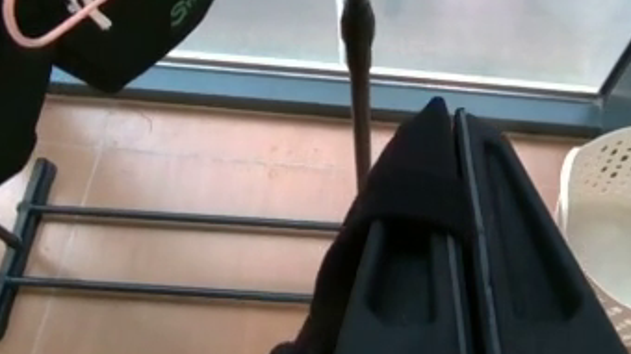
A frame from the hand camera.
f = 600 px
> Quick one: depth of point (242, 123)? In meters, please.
1.484
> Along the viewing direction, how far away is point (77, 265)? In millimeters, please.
1369
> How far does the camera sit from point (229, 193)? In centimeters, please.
140.7
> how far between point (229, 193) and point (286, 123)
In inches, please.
8.6
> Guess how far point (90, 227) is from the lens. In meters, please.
1.407
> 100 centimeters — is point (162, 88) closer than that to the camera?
No.
